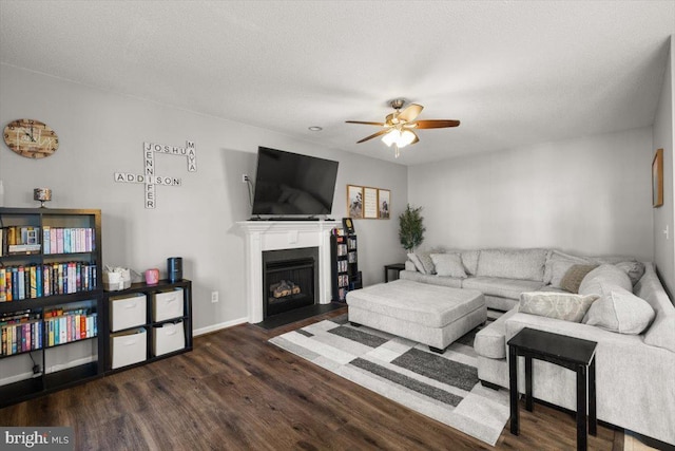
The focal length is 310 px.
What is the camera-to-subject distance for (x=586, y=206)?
4637mm

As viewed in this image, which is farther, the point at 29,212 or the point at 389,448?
the point at 29,212

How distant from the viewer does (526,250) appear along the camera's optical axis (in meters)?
4.95

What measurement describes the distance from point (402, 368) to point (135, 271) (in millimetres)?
2746

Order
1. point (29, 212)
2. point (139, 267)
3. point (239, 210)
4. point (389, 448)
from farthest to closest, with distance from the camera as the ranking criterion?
point (239, 210), point (139, 267), point (29, 212), point (389, 448)

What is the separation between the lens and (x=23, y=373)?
258cm

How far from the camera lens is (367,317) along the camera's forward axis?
3.59 meters

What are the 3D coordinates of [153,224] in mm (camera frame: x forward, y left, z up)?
(3273, 1928, 11)

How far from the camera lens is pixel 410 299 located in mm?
3420

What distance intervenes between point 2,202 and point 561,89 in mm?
4864

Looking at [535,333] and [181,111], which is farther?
[181,111]

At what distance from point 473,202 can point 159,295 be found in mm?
5195

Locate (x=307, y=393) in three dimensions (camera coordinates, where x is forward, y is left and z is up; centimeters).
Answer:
(238, 23, -128)

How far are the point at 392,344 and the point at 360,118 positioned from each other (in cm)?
260

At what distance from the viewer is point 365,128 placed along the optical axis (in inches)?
166

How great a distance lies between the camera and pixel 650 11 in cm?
187

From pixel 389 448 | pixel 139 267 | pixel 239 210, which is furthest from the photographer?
pixel 239 210

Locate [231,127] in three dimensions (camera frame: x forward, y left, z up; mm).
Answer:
(3904, 1324, 1226)

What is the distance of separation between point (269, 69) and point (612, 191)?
4898mm

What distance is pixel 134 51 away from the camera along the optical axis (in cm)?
231

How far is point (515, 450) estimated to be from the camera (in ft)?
5.76

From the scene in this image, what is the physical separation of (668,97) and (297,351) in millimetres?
3738

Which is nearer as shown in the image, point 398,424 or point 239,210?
point 398,424
